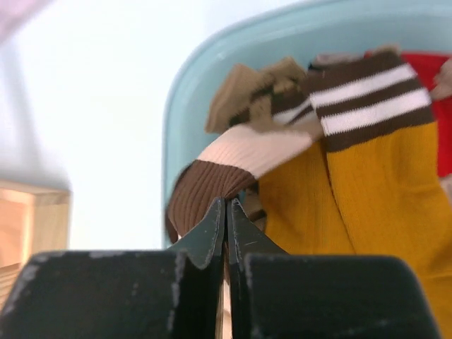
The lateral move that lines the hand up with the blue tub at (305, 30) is 57 mm to the right.
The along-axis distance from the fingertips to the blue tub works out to 124 mm.
